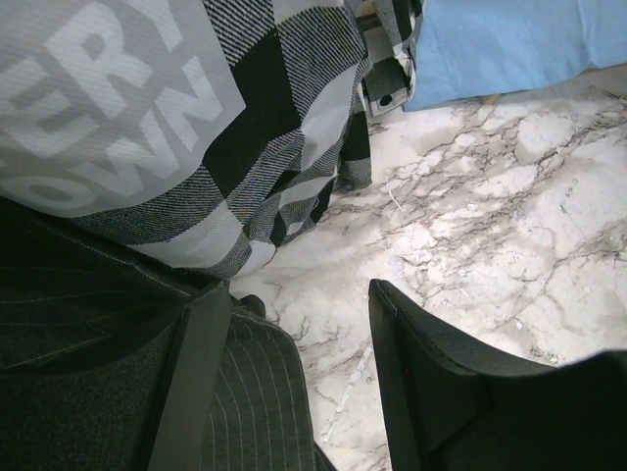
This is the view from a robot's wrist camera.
Find which of pixel (576,436) and pixel (252,400) lies farther from the camera.
Answer: Pixel (252,400)
How far is pixel (441,162) from me, looking through this camera? Round it.
Answer: 15 inches
Is pixel (596,192) nearer than 10 inches to the camera or not? Reply YES or NO.
Answer: NO
Could you estimate how far pixel (133,238) is from the camera? Round it.
Answer: 4 inches
Camera distance of pixel (268,135)? Round it.
Answer: 5 inches
Say the depth of pixel (171,354). Round it.
Answer: 3 inches
